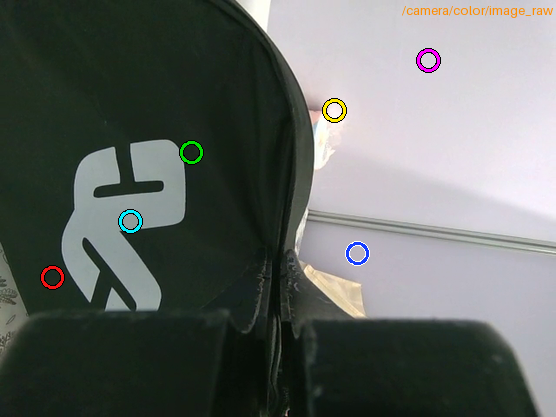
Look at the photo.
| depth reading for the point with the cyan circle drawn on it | 7.3in. |
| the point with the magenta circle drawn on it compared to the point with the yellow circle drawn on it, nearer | The point with the magenta circle drawn on it. |
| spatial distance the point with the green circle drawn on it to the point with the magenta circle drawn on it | 17.8in. |
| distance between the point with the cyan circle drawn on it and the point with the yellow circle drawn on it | 20.7in. |
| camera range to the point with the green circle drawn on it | 6.5in. |
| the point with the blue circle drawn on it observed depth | 41.4in. |
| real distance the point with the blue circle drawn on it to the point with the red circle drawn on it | 36.6in. |
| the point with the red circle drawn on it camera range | 8.3in. |
